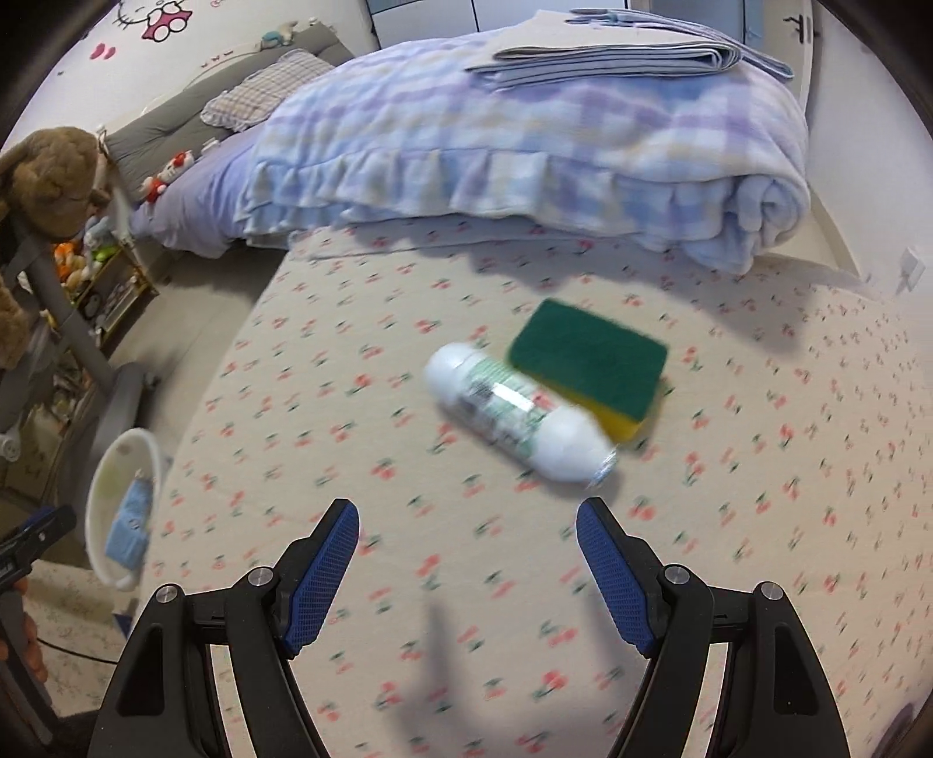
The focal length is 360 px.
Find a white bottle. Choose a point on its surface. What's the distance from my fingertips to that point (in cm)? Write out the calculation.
Where the fingertips would meet: at (473, 509), depth ≈ 12.9 cm
White bottle: at (514, 414), depth ≈ 17.9 cm
Ahead = object depth - fingertip depth = 17.9 - 12.9 = 5.0 cm
Right of the fingertips ≈ 2.1 cm
Down from the fingertips ≈ -3.4 cm
Straight-line distance = √(ahead² + right² + down²) = √(5.0² + 2.1² + (-3.4)²) = 6.4 cm
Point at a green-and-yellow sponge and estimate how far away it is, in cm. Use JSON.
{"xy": [589, 362], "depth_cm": 19.2}
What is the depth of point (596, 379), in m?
0.19
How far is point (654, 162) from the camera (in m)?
0.18
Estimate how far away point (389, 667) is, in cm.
15.5
